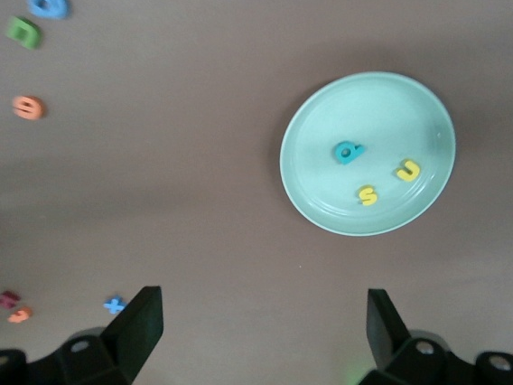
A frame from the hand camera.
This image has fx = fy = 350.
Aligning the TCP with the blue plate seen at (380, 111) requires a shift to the right.
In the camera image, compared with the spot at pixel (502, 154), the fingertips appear lower.
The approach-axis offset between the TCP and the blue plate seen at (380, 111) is 23.8 centimeters.
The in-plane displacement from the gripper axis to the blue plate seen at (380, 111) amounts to 11.3 centimeters right and 9.7 centimeters up.
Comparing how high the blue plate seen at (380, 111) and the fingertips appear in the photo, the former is higher.
